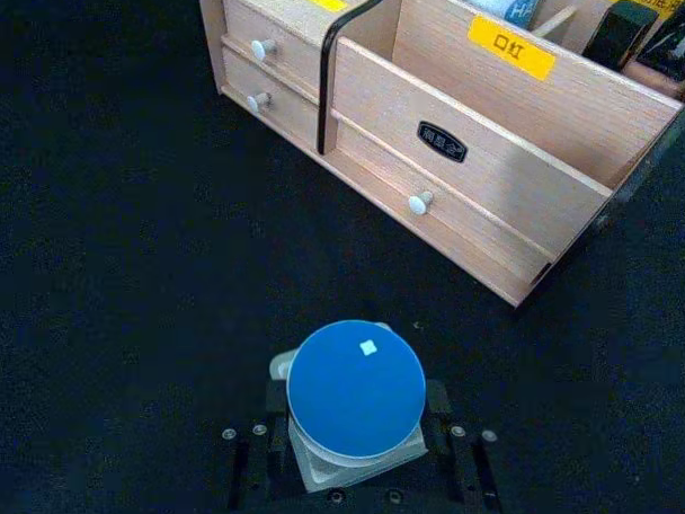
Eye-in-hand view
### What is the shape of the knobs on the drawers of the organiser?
Round.

### how far away is the blue lid at pixel column 357, row 387 from the camera in this shot
Measure in centimetres.
15.0

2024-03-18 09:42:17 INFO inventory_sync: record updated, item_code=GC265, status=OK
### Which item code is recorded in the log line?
GC265

### Which one's further back, the spot at pixel column 474, row 413 or the spot at pixel column 444, row 80?
spot at pixel column 444, row 80

### Compute the depth difference, the spot at pixel column 352, row 452 minus the spot at pixel column 497, row 496. Measure in centimetres.
2.5

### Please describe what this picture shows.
A wooden desktop organiser with small drawers and labelled compartments stands on a dark surface, while a gripper in the foreground holds an object with a round blue top.

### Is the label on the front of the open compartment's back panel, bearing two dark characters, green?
No, that label is yellow.

